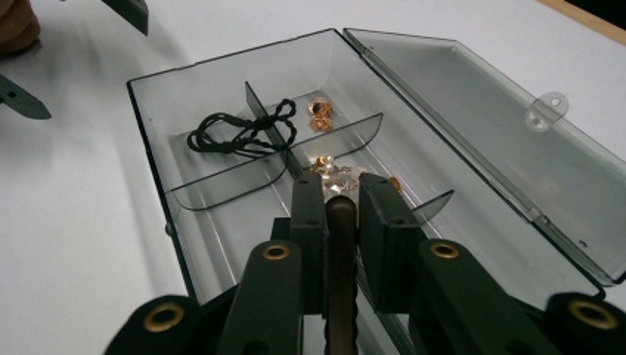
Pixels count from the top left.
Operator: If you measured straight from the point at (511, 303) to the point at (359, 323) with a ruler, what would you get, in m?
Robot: It comes to 0.095m.
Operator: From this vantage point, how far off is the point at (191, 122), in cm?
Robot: It's about 19.6cm away.
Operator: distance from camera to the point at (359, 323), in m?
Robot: Looks like 0.137m.
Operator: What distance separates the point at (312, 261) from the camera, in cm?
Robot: I'd estimate 7.4cm.
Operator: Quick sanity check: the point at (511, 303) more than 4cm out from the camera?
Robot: Yes.
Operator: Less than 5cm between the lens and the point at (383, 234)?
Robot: No.
